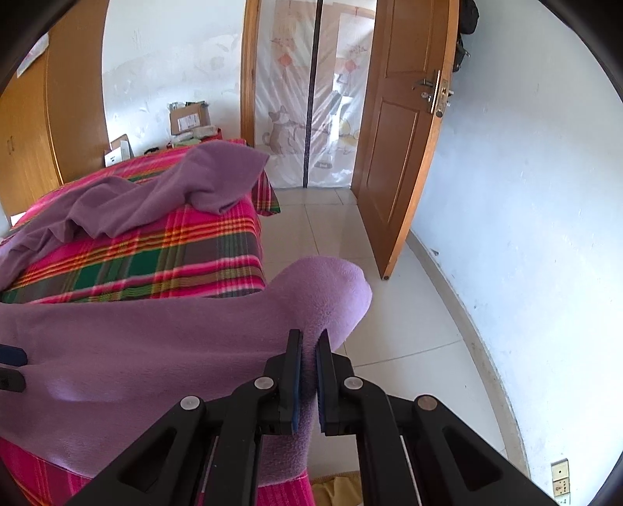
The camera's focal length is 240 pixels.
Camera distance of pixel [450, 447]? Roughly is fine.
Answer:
48 millimetres.
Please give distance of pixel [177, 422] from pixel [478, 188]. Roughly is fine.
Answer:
1136 millimetres.
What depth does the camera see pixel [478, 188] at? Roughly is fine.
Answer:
786 millimetres.
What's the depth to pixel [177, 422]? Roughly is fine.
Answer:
55 millimetres.
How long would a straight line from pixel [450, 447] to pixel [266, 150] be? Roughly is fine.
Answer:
1843 millimetres.
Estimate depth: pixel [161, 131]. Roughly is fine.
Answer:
1081 millimetres.
